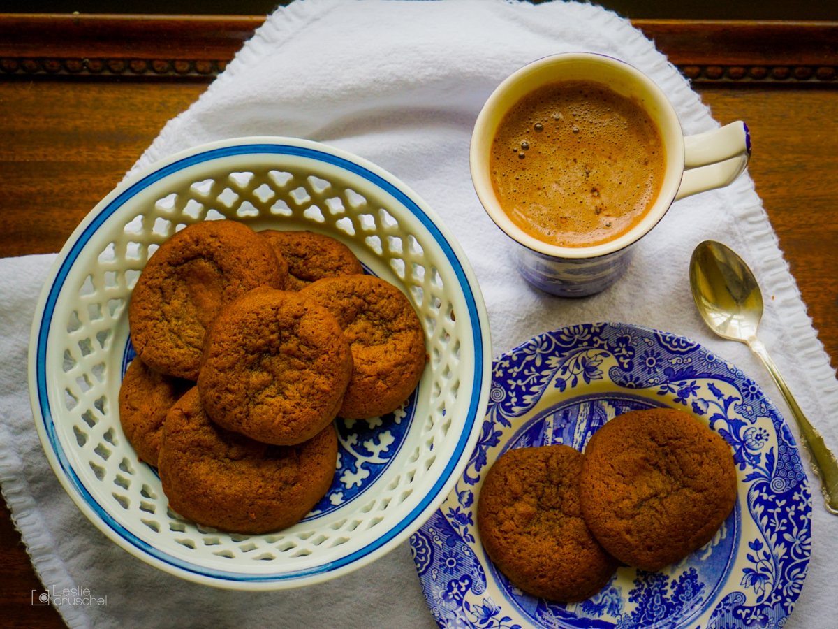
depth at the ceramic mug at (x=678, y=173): 0.43 m.
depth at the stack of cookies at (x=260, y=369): 0.41 m.
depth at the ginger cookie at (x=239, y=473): 0.43 m.
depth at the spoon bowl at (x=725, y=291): 0.49 m.
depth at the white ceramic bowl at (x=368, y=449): 0.45 m.
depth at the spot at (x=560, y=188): 0.44 m.
